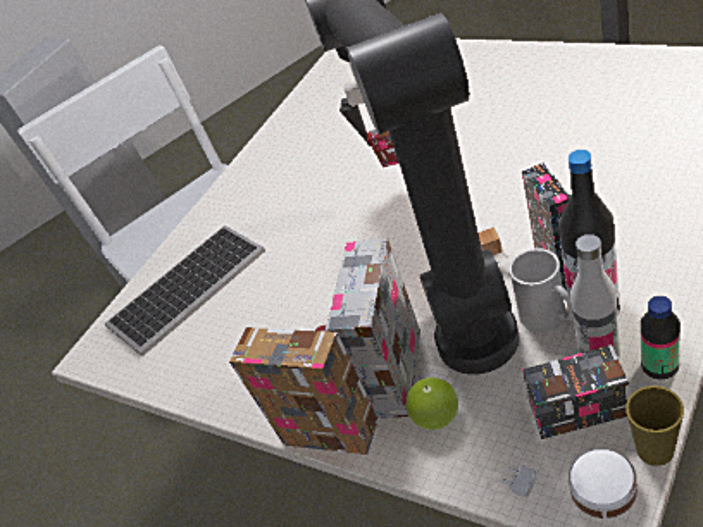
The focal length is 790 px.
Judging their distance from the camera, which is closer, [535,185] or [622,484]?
[622,484]

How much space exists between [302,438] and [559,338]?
415mm

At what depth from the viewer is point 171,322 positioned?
4.740 feet

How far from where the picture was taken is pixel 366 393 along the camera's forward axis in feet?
3.73

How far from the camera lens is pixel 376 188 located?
1.57 m

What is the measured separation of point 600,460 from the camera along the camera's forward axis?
98.7 cm

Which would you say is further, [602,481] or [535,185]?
[535,185]

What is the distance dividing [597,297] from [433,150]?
0.31 meters

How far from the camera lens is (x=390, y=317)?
1.11 m

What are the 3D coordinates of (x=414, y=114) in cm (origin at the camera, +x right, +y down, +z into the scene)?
(6.8, -16.0, 85.9)

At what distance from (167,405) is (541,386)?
630 mm

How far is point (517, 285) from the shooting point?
1151 millimetres

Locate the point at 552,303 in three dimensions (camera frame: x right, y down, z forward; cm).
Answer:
(30.0, 6.0, 116.4)

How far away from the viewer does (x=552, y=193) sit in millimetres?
1145

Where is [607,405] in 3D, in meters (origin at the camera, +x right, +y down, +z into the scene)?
(0.343, 0.190, 1.035)

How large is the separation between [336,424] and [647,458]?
417 millimetres

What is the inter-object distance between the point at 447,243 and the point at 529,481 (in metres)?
0.33

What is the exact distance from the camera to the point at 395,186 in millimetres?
1559

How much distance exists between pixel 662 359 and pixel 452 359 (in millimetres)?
301

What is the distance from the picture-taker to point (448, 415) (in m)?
1.10
